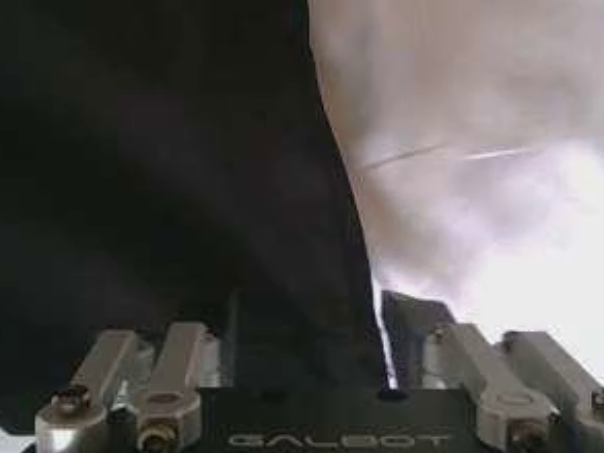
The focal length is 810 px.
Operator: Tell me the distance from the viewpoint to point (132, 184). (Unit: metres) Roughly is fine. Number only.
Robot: 0.26
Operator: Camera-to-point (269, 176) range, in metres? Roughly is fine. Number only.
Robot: 0.26
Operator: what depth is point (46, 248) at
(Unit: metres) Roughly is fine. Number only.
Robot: 0.26
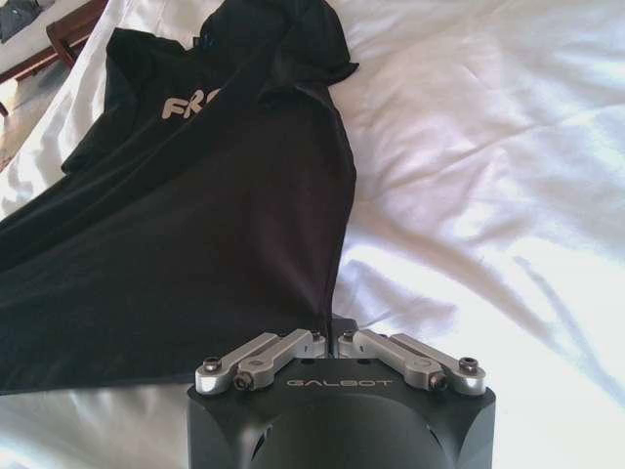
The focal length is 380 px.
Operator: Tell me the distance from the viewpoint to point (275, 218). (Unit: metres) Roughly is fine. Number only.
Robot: 0.37
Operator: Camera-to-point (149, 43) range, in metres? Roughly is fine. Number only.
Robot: 0.65
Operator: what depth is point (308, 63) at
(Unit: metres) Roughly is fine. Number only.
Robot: 0.49
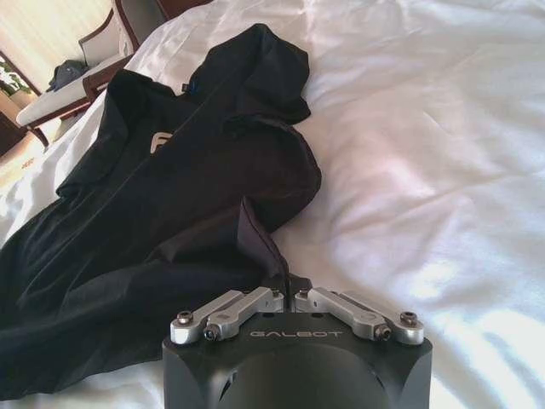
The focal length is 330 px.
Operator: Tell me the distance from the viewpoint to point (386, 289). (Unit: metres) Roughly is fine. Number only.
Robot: 0.23
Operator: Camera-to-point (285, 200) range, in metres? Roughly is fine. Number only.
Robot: 0.30
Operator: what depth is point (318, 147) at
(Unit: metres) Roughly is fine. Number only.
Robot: 0.37
